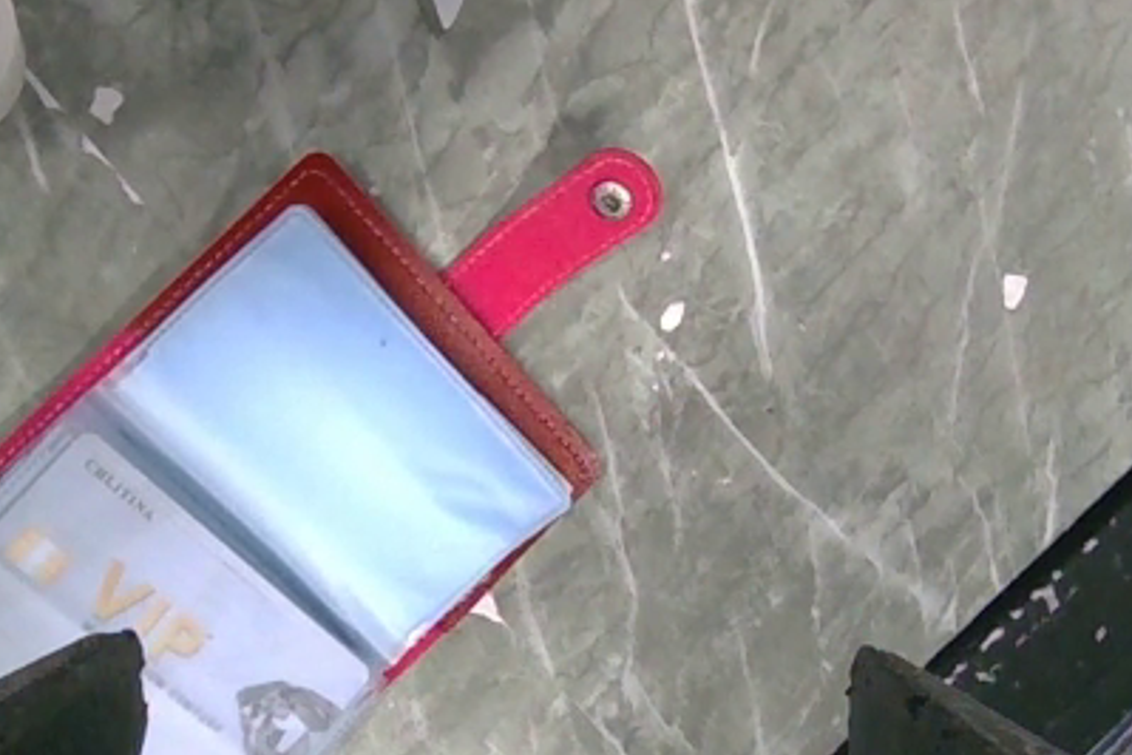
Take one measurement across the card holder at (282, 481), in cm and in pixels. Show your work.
Real span: about 10.0 cm
Edge pixels: (130, 323), (439, 632)
Span in the image = sqrt((439 - 130)^2 + (632 - 323)^2) = 437 px
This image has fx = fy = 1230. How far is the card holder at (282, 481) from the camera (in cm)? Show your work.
Depth = focal length * real span / span in the image = 1230 * 10.0 / 437 = 28.1 cm
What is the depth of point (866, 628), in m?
0.354
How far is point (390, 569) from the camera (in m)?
0.289
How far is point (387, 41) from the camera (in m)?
0.278
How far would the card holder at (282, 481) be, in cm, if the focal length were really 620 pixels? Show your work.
Depth = focal length * real span / span in the image = 620 * 10.0 / 437 = 14.2 cm
